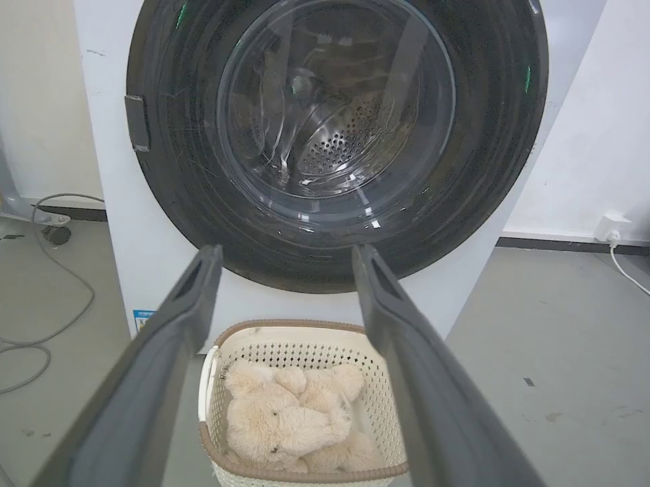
**I'd like the distance from the camera to the drum at x=337, y=143. Reply in plain English.**
Along the camera's viewing axis, the drum at x=337, y=143 is 48.2 centimetres out.

**depth from camera for the spot at pixel x=535, y=244
Reply in plain English.**
Looking through the camera, the spot at pixel x=535, y=244 is about 127.1 centimetres away.

**Say the depth of the spot at pixel x=614, y=137. Reply in plain English.**
The spot at pixel x=614, y=137 sits 108.9 centimetres from the camera.

